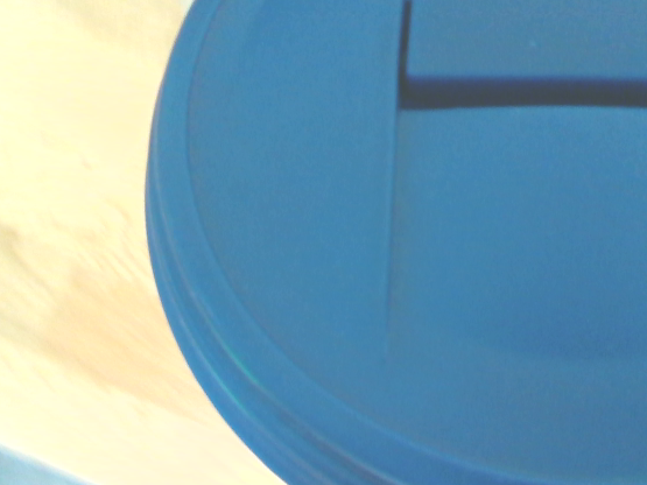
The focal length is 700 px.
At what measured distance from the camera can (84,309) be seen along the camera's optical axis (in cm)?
33.8

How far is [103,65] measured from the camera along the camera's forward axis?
32.0 cm

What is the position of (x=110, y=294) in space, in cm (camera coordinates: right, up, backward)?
(-10.0, -2.4, -33.8)

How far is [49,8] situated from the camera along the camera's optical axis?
12.37 inches

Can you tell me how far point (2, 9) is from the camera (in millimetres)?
313

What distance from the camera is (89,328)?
0.34 metres

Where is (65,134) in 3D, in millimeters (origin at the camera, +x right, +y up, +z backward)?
(-116, 49, -326)

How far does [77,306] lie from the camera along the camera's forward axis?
338 millimetres

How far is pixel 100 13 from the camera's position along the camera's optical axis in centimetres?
31.4

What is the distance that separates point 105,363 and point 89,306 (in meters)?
0.03

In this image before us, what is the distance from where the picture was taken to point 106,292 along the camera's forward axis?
338 mm

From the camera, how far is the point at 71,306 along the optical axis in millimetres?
338

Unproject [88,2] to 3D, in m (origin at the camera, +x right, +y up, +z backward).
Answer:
(-0.102, 0.104, -0.314)
